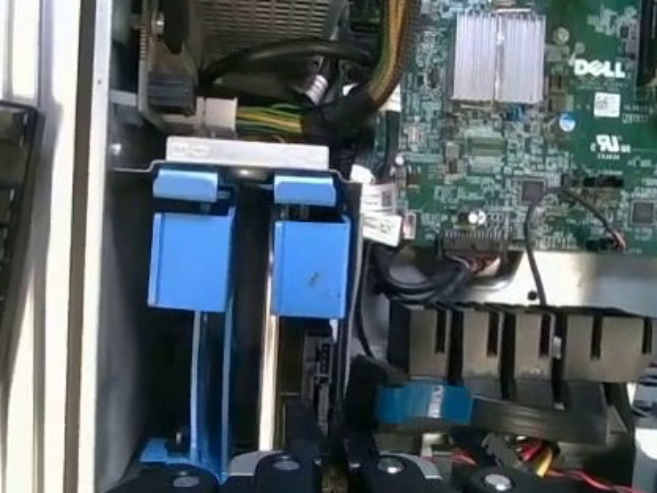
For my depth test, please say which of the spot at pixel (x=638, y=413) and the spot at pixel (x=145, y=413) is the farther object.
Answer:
I think the spot at pixel (x=638, y=413).
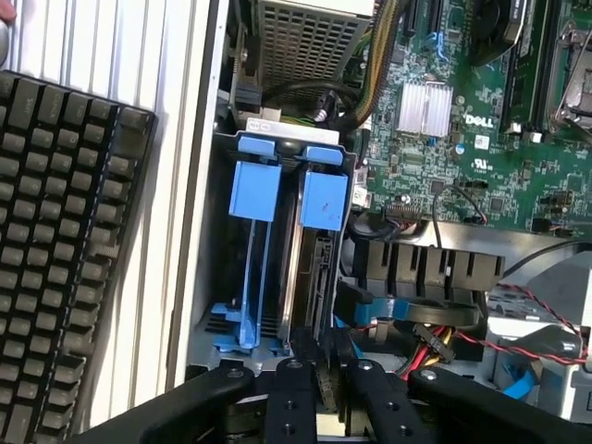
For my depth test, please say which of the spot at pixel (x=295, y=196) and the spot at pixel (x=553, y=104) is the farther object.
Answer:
I think the spot at pixel (x=553, y=104).
